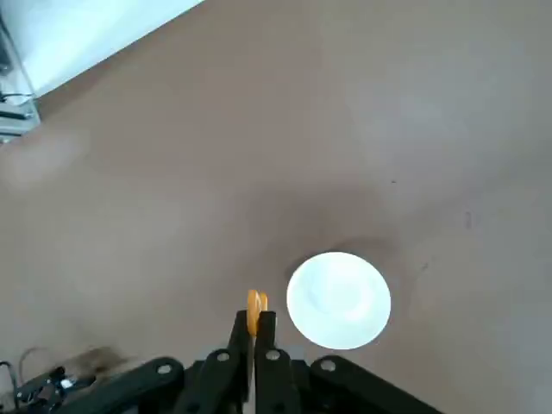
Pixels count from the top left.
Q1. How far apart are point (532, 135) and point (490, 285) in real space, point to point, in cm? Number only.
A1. 17.7

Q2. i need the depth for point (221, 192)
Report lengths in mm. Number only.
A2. 450

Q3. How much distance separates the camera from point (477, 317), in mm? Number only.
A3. 403

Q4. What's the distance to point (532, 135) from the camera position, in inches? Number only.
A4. 14.3

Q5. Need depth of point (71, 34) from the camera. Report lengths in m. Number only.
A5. 0.465

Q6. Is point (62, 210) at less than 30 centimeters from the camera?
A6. Nope

